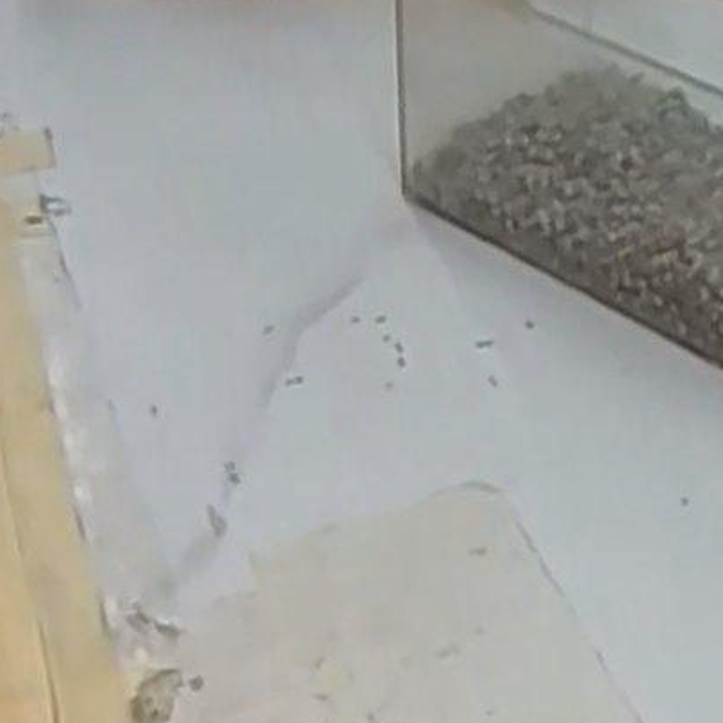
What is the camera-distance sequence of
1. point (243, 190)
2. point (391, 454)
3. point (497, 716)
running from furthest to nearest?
point (243, 190) → point (391, 454) → point (497, 716)

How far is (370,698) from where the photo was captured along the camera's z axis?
0.875 feet

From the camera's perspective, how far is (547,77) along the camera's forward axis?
39.5cm

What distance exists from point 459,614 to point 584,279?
10.2cm

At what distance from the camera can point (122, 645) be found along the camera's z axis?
0.275 metres

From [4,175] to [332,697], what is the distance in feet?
0.593

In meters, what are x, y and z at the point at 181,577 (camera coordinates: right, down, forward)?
(-0.036, 0.043, 0.287)

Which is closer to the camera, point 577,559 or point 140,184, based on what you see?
point 577,559

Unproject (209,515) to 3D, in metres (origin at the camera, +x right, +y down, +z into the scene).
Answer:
(-0.031, 0.032, 0.299)

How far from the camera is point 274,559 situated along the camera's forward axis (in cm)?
29.2

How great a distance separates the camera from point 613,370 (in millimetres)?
329

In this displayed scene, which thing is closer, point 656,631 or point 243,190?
point 656,631

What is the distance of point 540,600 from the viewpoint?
28.3 centimetres

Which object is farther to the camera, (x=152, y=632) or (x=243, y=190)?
(x=243, y=190)

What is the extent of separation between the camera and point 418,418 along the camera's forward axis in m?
0.317

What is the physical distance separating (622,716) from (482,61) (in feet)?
0.613

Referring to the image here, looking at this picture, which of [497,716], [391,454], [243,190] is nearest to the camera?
[497,716]

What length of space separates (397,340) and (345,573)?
0.070 metres

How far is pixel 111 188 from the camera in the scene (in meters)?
0.385

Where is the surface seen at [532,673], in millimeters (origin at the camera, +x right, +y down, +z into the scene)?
(33, 60, 271)

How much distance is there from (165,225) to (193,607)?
125 millimetres

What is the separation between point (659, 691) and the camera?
0.884ft

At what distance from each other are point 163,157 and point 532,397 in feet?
0.458
